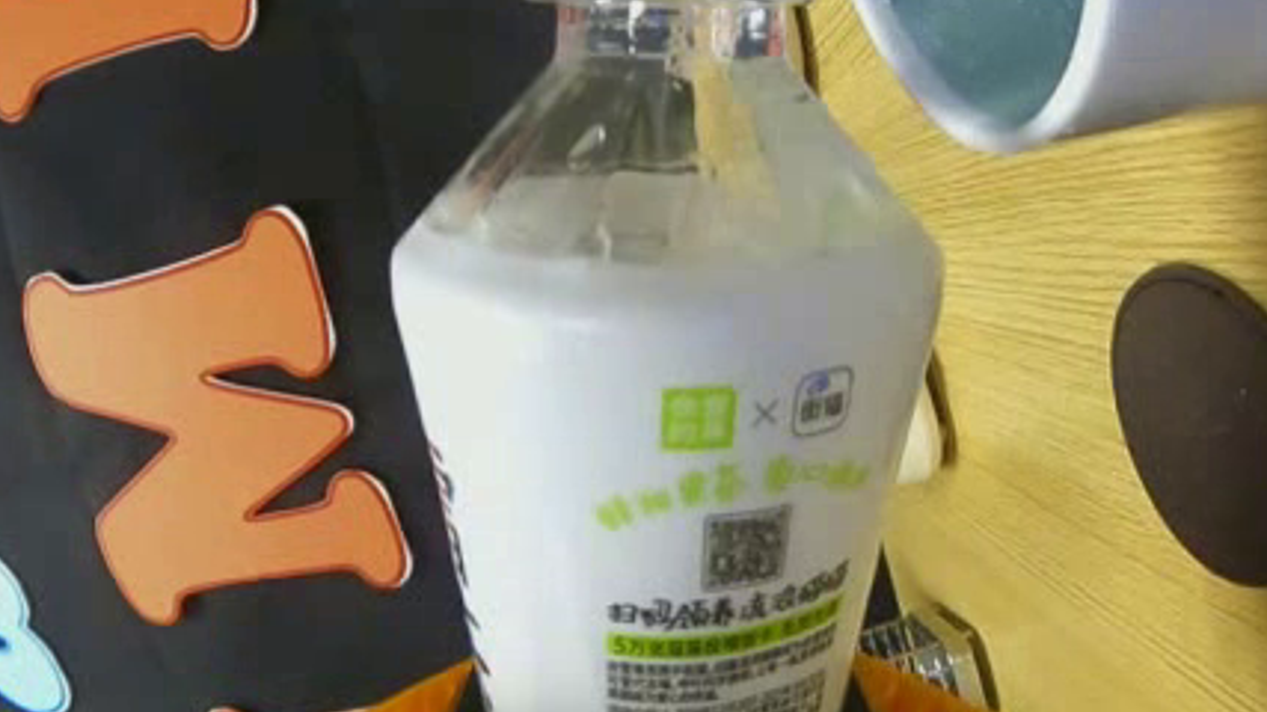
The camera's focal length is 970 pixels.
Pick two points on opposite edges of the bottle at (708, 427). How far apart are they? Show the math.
True size ≈ 5.0 cm
Edges: (436, 475), (918, 391)
Apparent size = √((918 − 436)² + (475 − 391)²) = 489 px
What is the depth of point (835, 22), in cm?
45.0
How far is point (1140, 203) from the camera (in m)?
0.26
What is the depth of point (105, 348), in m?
0.72
